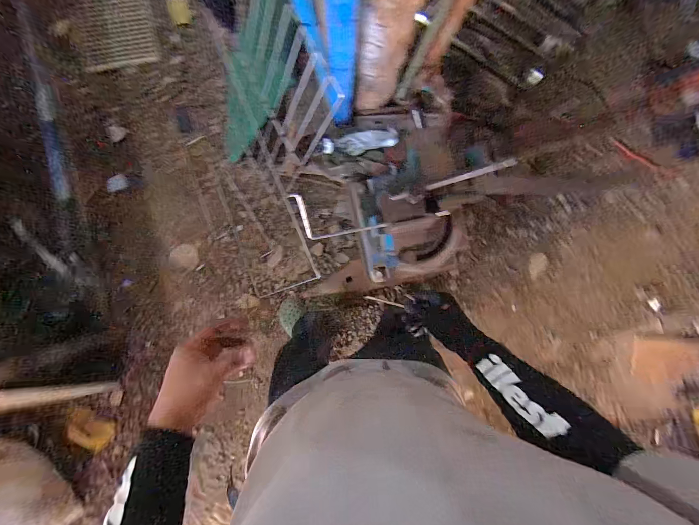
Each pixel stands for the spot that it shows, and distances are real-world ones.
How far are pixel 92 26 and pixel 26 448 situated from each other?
1.60 meters

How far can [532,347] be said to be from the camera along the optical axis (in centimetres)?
140.7

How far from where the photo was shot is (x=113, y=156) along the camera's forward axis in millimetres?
1261

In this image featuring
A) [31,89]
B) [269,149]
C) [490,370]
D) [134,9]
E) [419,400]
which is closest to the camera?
[419,400]

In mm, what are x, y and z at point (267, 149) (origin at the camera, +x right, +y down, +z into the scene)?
(-245, -336, 916)

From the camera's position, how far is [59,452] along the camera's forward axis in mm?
1168

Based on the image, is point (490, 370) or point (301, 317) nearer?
point (490, 370)

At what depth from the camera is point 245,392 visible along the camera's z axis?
1.31 metres

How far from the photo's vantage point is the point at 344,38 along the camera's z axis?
1.909 feet

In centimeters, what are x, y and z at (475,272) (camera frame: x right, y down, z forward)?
(59.6, 4.9, 145.0)

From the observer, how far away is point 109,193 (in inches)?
49.72

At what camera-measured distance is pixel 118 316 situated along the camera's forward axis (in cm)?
127.7

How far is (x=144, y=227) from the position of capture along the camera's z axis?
1321 millimetres

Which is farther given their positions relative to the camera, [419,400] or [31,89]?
[31,89]

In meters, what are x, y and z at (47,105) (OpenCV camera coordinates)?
(-1.090, -0.567, 1.106)

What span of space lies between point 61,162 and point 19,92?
237 mm

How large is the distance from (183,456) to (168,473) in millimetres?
22

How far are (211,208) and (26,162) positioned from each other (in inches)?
23.66

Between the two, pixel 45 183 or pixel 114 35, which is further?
pixel 114 35

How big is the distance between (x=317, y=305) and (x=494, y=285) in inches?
32.14

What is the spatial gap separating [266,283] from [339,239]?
37.1cm

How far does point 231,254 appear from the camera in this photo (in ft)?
4.32

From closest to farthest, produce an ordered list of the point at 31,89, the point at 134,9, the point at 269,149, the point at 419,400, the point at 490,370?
the point at 419,400 → the point at 490,370 → the point at 269,149 → the point at 31,89 → the point at 134,9
